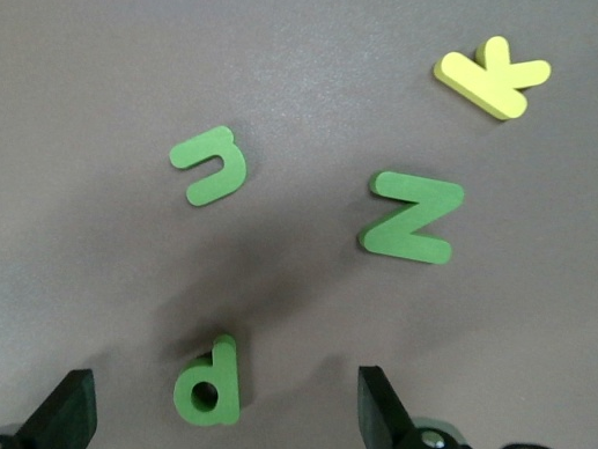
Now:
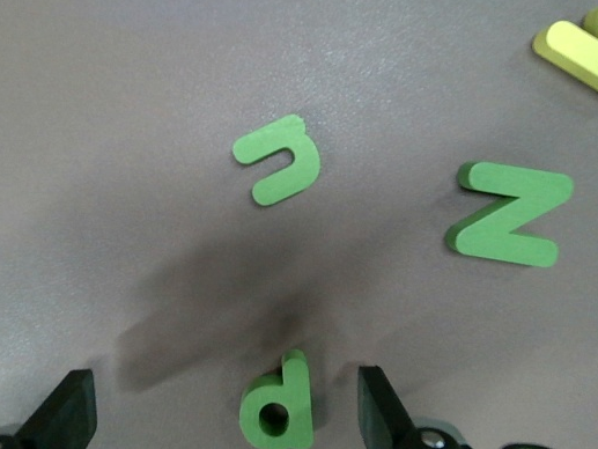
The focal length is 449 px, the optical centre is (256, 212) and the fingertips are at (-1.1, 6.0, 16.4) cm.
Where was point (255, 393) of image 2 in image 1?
[188, 373]
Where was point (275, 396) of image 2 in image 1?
[206, 376]
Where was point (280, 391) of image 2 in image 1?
[210, 371]
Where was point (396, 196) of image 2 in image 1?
[315, 199]
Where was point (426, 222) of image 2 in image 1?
[341, 223]
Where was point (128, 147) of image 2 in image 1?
[79, 151]
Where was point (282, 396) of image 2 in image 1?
[212, 376]
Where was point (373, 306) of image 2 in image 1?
[294, 296]
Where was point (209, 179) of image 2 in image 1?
[150, 181]
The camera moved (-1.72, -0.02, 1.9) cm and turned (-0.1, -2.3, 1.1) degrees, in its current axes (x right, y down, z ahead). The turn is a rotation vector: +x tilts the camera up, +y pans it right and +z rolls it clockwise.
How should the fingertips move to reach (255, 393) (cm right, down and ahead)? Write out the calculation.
In image 1: (188, 373)
Lens distortion: small
Without the rotation = (188, 373) rotated by (0.1, 2.3, -1.1) degrees = (209, 372)
Disparity in x = 209 - 255 = -46 px
Pixels from centre = 209 - 256 = -47 px
Depth = (focal length × move right - pixels from centre × move ahead) / disparity = (449 × (-1.72) - (-47) × 1.9) / (-46) = (-772.28 - (-89.3)) / (-46) = -682.98 / (-46) = 14.8 cm
Right of the camera = (x - centre x) × depth / focal length = (255 - 256) × 14.8 / 449 = 0.0 cm
Down from the camera = (y - centre y) × depth / focal length = (393 - 212) × 14.8 / 449 = 6.0 cm
From the fingertips = (right, down, depth) - fingertips = (0.0, 6.0, 14.8) - (-1.1, 6.0, 16.4) = (1.1, 0.0, -1.6) cm
Would the fingertips close on that exact spot? yes
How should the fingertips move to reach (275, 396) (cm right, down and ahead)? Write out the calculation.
In image 1: (206, 376)
Lens distortion: small
Without the rotation = (206, 376) rotated by (0.1, 2.3, -1.1) degrees = (227, 375)
Disparity in x = 227 - 275 = -48 px
Pixels from centre = 227 - 256 = -29 px
Depth = (focal length × move right - pixels from centre × move ahead) / disparity = (449 × (-1.72) - (-29) × 1.9) / (-48) = (-772.28 - (-55.1)) / (-48) = -717.18 / (-48) = 14.9 cm
Right of the camera = (x - centre x) × depth / focal length = (275 - 256) × 14.9 / 449 = 0.6 cm
Down from the camera = (y - centre y) × depth / focal length = (396 - 212) × 14.9 / 449 = 6.1 cm
From the fingertips = (right, down, depth) - fingertips = (0.6, 6.1, 14.9) - (-1.1, 6.0, 16.4) = (1.7, 0.1, -1.5) cm
Would the fingertips close on that exact spot? yes
